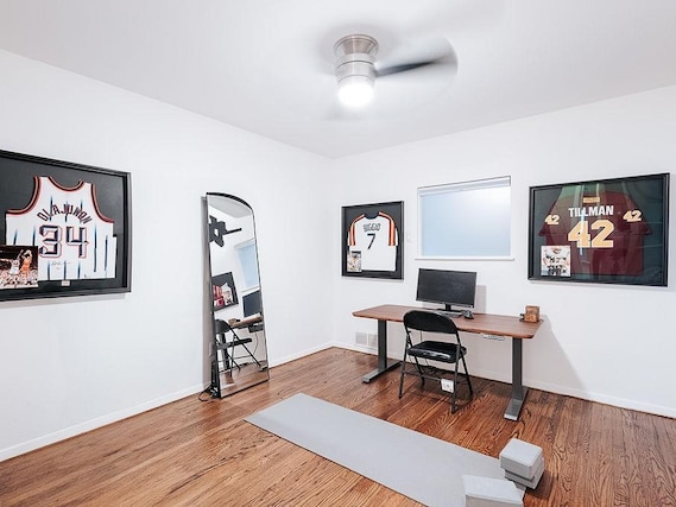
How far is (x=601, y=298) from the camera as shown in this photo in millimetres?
3248

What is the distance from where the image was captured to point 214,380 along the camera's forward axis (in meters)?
3.33

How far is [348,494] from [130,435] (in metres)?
1.66

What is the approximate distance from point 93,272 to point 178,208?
90 centimetres

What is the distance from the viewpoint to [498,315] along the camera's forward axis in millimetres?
3714

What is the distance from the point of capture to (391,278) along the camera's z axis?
447 cm

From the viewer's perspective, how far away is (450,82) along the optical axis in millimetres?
2819

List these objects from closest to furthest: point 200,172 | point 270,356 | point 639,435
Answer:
1. point 639,435
2. point 200,172
3. point 270,356

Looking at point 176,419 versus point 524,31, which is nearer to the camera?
point 524,31

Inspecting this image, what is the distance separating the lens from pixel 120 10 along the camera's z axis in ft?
6.26

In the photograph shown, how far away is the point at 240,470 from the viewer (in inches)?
86.8

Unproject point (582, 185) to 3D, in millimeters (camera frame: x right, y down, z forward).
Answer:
(2115, -587, 3283)

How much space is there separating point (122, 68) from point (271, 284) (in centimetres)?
244

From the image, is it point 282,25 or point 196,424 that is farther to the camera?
point 196,424

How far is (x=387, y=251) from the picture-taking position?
4512 mm

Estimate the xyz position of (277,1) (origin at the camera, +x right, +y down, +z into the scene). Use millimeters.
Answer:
(-317, -1304, 1889)

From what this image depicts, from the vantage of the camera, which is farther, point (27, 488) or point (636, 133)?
point (636, 133)

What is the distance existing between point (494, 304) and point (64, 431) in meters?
3.79

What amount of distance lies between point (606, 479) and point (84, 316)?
3.53 meters

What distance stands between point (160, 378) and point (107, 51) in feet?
8.22

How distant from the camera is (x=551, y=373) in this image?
11.4 feet

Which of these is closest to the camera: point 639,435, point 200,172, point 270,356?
point 639,435

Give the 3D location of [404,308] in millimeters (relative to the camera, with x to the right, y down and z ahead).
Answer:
(745, 620, 4194)
